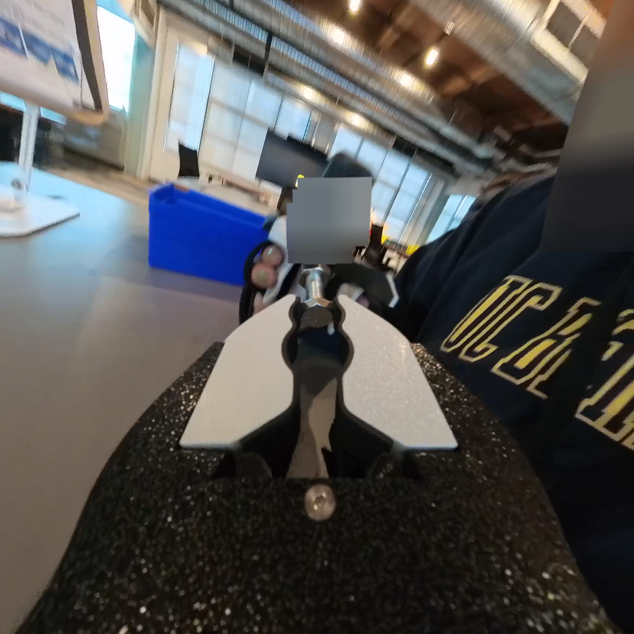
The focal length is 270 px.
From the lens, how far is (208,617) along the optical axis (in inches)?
1.48

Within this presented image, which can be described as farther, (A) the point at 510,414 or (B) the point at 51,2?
(B) the point at 51,2

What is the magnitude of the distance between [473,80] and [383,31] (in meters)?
1.321

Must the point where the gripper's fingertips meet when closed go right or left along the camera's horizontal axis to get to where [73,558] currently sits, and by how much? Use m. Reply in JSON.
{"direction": "left", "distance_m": 0.042}

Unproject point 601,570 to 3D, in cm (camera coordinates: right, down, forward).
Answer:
(14.7, 13.1, 13.7)

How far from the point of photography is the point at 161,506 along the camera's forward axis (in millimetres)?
52

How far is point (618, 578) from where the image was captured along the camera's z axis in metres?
0.132

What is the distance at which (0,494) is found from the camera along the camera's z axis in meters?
0.120

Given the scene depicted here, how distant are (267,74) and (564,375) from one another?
6684 mm

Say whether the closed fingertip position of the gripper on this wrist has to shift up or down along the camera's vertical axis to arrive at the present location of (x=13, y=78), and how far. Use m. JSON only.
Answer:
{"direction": "up", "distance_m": 0.286}

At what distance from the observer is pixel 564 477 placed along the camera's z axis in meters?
0.160

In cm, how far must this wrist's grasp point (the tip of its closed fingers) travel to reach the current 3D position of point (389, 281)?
4.8

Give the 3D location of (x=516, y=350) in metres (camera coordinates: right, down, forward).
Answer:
(0.152, 0.026, 0.203)

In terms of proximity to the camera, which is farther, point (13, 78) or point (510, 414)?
point (13, 78)

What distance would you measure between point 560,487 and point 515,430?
0.115 feet

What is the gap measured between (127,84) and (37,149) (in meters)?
2.298

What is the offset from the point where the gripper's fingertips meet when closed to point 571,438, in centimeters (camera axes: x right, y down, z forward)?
(15.6, 8.3, 1.9)

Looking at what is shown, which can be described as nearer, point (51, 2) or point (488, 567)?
point (488, 567)

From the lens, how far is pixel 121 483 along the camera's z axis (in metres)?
0.056

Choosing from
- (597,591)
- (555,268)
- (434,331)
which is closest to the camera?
(597,591)

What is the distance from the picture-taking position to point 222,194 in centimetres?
215.9

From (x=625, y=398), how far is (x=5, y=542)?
0.312m

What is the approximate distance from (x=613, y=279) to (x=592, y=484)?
0.442 feet

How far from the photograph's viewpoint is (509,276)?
0.792 ft

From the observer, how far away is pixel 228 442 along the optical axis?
0.064 m

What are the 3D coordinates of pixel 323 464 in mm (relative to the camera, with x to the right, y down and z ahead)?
(5, 109, 196)

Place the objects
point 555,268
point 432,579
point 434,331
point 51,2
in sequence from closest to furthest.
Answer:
point 432,579
point 555,268
point 434,331
point 51,2
